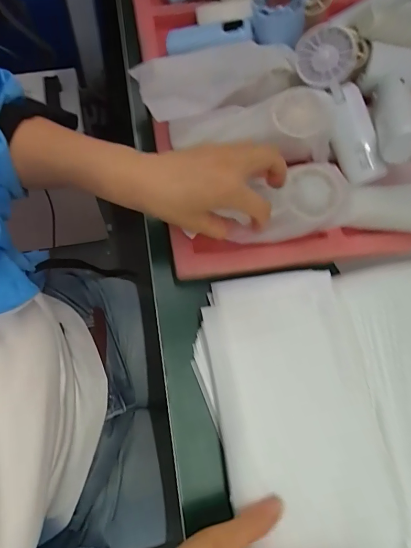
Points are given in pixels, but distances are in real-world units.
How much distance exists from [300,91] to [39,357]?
0.344 m

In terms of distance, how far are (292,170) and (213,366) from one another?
206 mm

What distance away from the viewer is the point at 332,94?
0.378 meters

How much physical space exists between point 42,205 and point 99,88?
21.77 inches

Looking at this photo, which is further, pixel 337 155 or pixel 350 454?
pixel 337 155

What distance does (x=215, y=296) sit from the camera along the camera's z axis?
37.8 centimetres

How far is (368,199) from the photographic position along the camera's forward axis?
1.280 ft

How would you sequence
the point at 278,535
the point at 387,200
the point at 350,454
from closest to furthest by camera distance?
1. the point at 278,535
2. the point at 350,454
3. the point at 387,200

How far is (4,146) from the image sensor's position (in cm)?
29.5

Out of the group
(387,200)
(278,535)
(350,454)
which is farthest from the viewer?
(387,200)

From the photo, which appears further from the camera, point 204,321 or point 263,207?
point 204,321

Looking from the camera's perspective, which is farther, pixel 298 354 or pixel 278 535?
pixel 298 354

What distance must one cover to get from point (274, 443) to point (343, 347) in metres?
0.110

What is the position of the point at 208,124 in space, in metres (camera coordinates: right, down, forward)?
(0.001, -0.159, 0.382)

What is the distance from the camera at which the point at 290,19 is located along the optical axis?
396 mm

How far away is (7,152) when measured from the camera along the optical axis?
0.301 m

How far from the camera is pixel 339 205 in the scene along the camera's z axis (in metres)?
0.367

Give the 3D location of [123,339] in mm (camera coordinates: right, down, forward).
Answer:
(-117, 89, 504)

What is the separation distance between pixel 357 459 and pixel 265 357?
0.111 m

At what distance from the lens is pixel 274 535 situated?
31.5 centimetres

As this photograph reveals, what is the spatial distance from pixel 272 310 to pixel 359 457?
0.468 feet

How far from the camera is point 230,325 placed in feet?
1.227

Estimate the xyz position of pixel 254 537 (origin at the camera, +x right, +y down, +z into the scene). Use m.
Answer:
(0.035, 0.205, 0.305)
